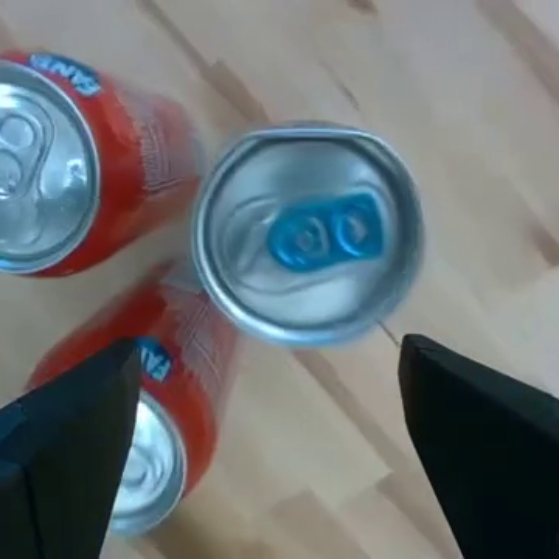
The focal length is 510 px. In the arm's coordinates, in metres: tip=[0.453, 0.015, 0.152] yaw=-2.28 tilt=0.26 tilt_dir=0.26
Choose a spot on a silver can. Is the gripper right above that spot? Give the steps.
Silver can: pixel (309, 232)
Spot straight below the gripper: (287, 344)
Offset right in the image ≈ 0.005 m
Offset up in the image ≈ 0.028 m
Image right, in the arm's axes = (cos(yaw), sin(yaw)) = (cos(-2.28), sin(-2.28)) = (-0.651, -0.759)
Image up, in the arm's axes = (-sin(yaw), cos(yaw)) = (0.759, -0.651)
Move = offset right · image right + offset up · image up = 0.005 · (-0.651, -0.759) + 0.028 · (0.759, -0.651) = (0.018, -0.022) m
Target = tip + move = (0.453, 0.015) + (0.018, -0.022) = (0.471, -0.007) m
Distance to move = √(0.018² + (-0.022)²) = 0.028 m
Lined up (within 0.02 m)? 0.028 ≥ 0.02, so no
